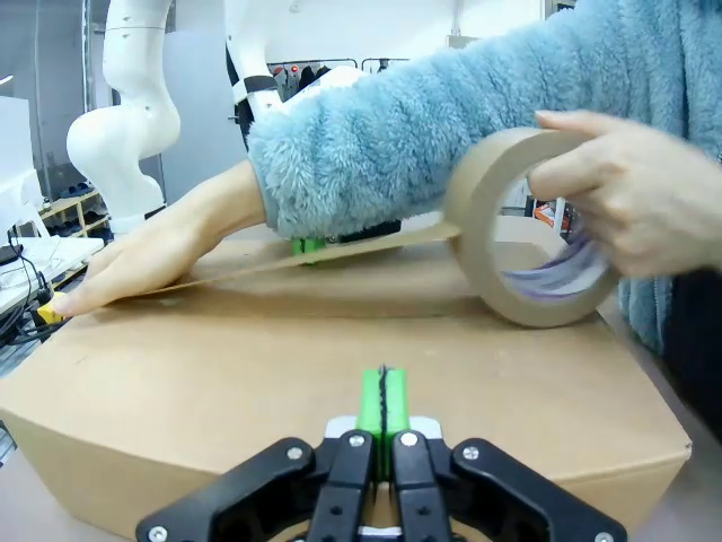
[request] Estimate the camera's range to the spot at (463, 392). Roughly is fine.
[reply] Somewhere near 17cm.
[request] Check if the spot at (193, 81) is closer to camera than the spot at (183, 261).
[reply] No.
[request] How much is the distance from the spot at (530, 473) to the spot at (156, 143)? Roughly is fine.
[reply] About 75cm apart.
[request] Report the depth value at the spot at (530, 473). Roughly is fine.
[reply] It's 9cm away.
